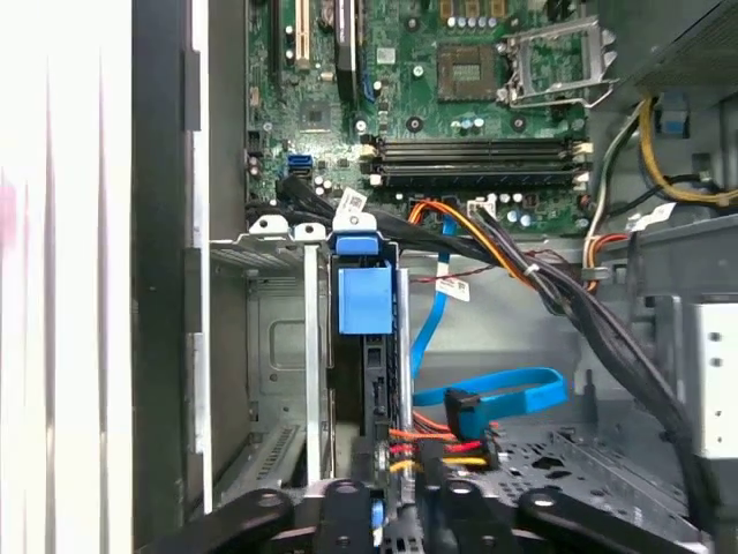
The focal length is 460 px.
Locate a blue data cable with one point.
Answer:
(506, 394)

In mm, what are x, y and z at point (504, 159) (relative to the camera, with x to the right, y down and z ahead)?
(97, -87, 321)

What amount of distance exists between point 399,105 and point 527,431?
256 millimetres

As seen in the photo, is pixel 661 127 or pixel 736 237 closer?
pixel 736 237

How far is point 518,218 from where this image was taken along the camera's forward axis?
0.325 meters

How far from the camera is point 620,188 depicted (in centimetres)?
33.7

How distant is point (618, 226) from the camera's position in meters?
0.334

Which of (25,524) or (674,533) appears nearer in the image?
(674,533)

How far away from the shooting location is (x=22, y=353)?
334mm

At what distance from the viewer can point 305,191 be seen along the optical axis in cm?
26.5

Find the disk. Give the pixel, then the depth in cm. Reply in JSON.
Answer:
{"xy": [371, 381], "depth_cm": 18.5}

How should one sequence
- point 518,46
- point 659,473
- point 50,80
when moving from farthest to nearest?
point 50,80
point 518,46
point 659,473

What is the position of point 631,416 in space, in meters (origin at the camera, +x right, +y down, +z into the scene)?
(0.168, 0.084, 0.287)

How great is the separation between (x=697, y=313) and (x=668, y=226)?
0.271ft

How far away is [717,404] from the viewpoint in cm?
17.8

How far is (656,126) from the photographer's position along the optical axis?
33.9cm

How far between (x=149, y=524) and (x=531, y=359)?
0.885ft

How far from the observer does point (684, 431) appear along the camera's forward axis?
0.204 metres

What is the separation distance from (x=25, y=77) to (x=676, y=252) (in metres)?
0.458
